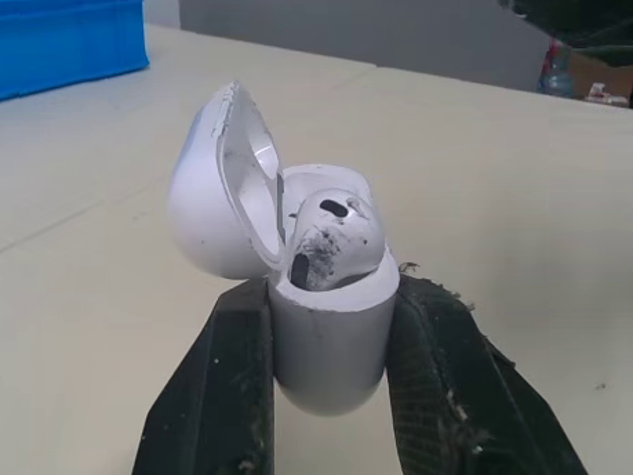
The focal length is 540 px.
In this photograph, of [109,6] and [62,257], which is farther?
[109,6]

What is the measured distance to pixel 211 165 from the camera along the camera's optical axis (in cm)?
7.3

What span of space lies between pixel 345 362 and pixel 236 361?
0.02 metres

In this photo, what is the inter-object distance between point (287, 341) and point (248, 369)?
0.01 metres

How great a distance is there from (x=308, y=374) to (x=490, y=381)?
28mm

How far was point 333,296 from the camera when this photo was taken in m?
0.08

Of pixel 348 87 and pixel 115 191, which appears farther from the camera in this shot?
pixel 348 87

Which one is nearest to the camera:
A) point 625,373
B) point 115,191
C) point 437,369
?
point 437,369

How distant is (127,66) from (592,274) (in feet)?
1.51

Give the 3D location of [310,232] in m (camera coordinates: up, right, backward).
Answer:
(0.001, -0.001, -0.078)

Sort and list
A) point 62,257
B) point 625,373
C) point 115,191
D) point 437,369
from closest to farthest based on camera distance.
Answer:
point 437,369, point 625,373, point 62,257, point 115,191

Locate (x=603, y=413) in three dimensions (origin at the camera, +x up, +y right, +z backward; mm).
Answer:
(-62, 101, -193)

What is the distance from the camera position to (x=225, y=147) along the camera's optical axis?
7.8 centimetres

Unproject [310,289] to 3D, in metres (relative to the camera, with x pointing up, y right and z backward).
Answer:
(-0.007, -0.001, -0.078)

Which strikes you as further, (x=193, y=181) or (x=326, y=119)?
(x=326, y=119)

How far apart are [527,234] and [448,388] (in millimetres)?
256

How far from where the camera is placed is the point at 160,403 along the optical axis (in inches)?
2.54

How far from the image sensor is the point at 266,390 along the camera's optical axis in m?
0.07

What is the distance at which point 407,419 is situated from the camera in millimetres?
75

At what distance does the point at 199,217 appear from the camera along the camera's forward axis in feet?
0.24

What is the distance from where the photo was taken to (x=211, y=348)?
6.8 centimetres

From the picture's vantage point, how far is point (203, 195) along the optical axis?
2.83 inches
